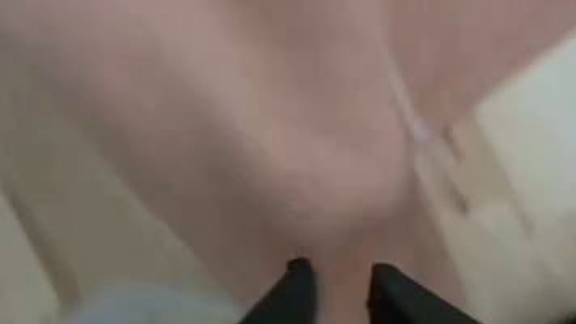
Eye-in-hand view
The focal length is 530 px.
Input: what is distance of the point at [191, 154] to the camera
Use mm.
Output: It's about 226 mm away.
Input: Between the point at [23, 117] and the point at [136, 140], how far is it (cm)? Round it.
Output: Straight line: 5 cm.
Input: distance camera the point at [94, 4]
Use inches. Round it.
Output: It's roughly 9 in from the lens.
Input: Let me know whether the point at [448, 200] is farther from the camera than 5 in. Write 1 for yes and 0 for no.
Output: 1
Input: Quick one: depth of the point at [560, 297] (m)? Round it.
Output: Roughly 0.21 m from the viewpoint.
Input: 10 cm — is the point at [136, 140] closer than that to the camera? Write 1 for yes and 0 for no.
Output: 0
